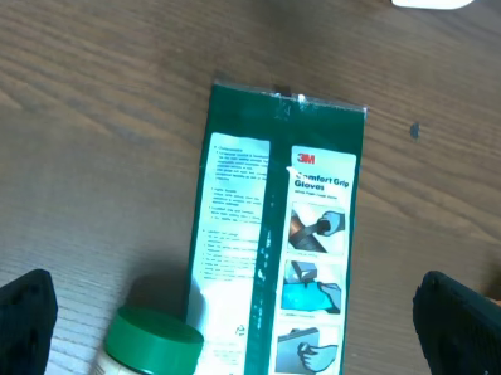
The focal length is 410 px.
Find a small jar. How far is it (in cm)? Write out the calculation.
Location: (151, 344)
Opposite edges: (105, 341), (203, 341)
Size in pixels = 203 - 105 = 98 px
True size ≈ 6.5 cm
Depth = focal length · true size / size in pixels = 410 · 6.5 / 98 = 27.2 cm
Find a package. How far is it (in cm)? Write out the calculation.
Location: (283, 141)
Opposite edges: (194, 227), (352, 242)
Size in pixels = √((352 - 194)² + (242 - 227)²) = 159 px
True size ≈ 13.6 cm
Depth = focal length · true size / size in pixels = 410 · 13.6 / 159 = 35.1 cm
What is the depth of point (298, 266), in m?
0.34
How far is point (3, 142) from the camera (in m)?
0.32
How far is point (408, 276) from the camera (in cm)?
36.3
